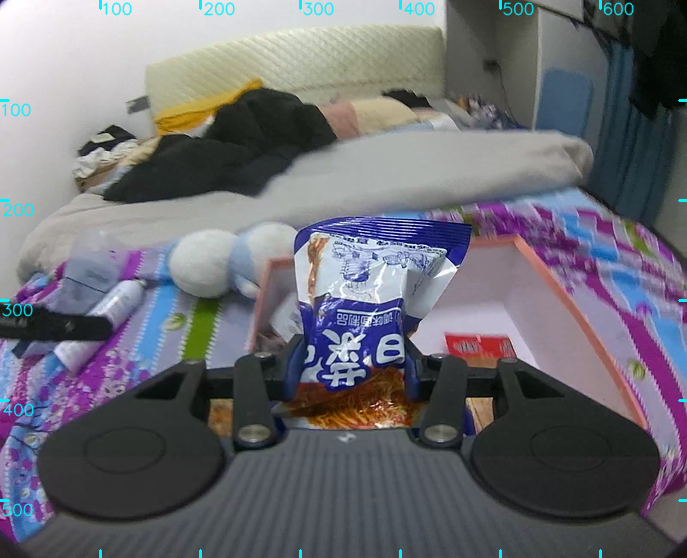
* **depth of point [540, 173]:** 28.9 inches
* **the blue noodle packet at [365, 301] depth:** 5.1 inches
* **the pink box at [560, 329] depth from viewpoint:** 12.1 inches
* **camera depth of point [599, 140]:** 65.3 inches
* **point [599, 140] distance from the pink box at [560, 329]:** 90.6 inches
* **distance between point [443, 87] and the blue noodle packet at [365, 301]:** 81.5 inches
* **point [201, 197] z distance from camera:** 27.6 inches
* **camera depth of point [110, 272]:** 18.2 inches
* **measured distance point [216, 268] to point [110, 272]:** 9.2 inches
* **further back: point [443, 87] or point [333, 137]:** point [443, 87]
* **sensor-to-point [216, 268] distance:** 17.6 inches
